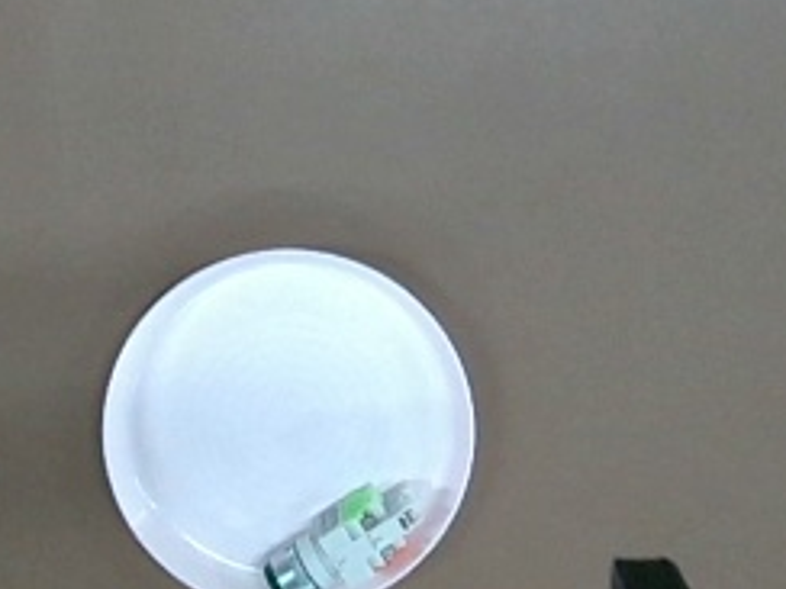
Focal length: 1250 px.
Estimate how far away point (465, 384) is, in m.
0.623
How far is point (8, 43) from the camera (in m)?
0.625
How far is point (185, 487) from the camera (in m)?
0.633
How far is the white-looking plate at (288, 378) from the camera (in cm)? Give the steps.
Actual span ≈ 18.4 cm
Edges: (104, 431), (471, 431)
Apparent span = 471 - 104 = 367 px
Distance = focal length * actual span / apparent span = 1250 * 18.4 / 367 = 62.7 cm
